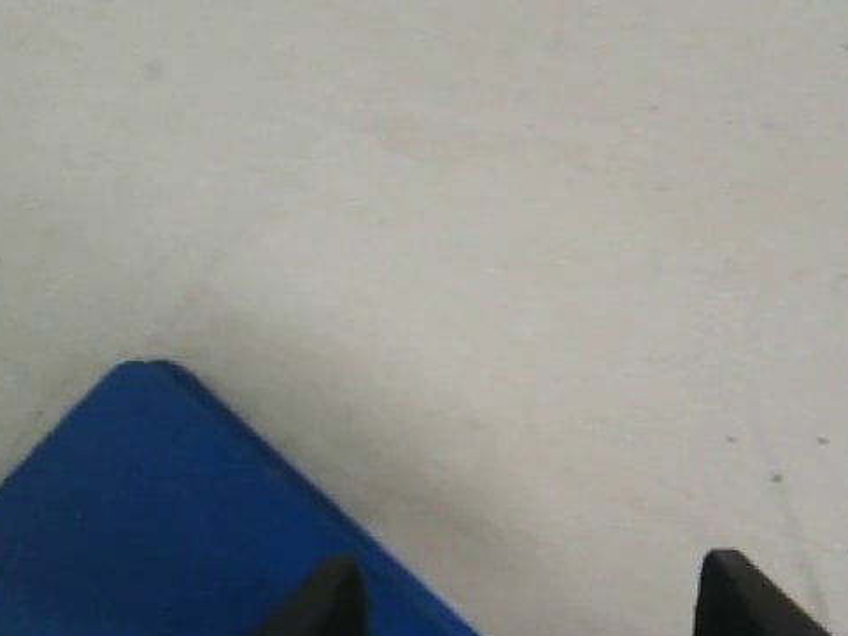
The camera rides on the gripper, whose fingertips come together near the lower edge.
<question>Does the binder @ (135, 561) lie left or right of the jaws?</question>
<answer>Left.</answer>
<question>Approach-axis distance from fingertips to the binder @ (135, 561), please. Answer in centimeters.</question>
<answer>Still 1.7 cm.</answer>
